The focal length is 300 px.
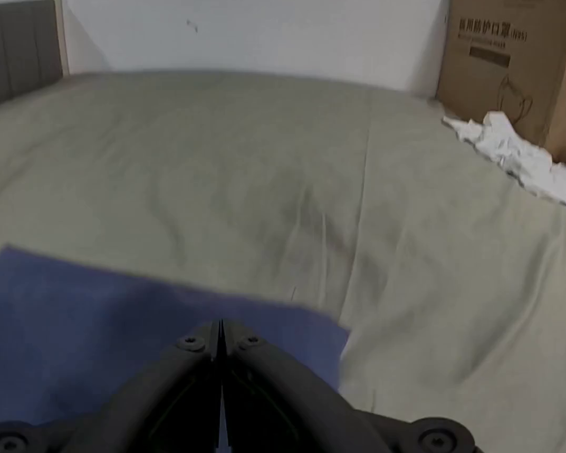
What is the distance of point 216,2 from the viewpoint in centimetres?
81.2

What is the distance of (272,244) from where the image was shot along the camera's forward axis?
25.7 cm

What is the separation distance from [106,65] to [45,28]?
306mm

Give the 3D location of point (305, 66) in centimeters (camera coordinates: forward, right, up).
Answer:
(95.1, 9.7, 55.3)

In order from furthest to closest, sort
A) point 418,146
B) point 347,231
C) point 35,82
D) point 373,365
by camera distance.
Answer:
point 35,82, point 418,146, point 347,231, point 373,365

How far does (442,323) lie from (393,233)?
108 mm

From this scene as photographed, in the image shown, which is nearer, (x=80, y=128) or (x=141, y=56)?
(x=80, y=128)

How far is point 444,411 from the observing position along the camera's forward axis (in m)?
0.151

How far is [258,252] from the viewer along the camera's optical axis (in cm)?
24.6

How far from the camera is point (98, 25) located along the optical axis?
82.7cm

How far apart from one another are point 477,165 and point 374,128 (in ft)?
0.688

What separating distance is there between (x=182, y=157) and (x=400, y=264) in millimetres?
285

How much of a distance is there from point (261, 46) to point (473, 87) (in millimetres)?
709

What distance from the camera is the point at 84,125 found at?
1.420ft

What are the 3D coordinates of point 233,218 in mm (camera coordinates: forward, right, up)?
(278, -46, 8)

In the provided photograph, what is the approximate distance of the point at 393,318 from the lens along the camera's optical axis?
20.8cm

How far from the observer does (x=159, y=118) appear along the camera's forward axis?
1.559 ft

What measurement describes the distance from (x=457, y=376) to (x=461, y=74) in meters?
0.962

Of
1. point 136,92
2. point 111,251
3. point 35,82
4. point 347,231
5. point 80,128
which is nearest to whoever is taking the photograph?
point 111,251

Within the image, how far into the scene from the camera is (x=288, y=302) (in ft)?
0.688

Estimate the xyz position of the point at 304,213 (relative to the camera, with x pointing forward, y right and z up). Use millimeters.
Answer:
(299, 21, 13)

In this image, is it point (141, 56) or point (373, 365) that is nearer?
point (373, 365)

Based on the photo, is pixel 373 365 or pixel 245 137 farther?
pixel 245 137
